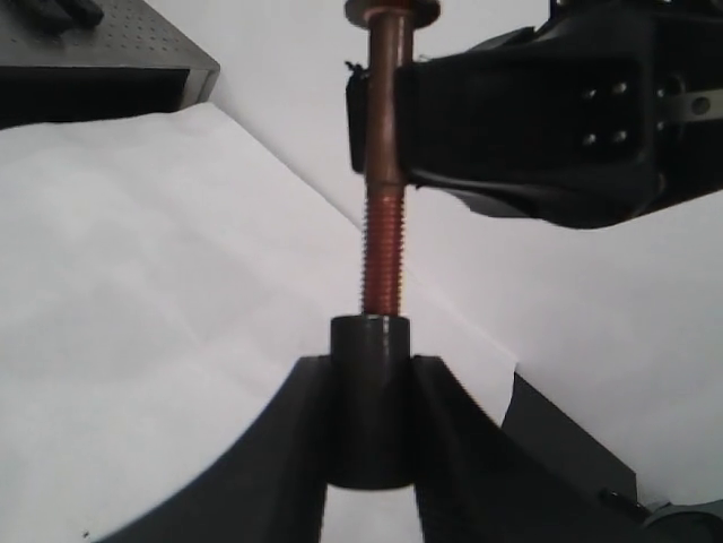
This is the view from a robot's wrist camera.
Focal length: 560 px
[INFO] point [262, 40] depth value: 0.802 metres
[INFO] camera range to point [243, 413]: 0.470 metres
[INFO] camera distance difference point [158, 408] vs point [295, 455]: 0.353 metres
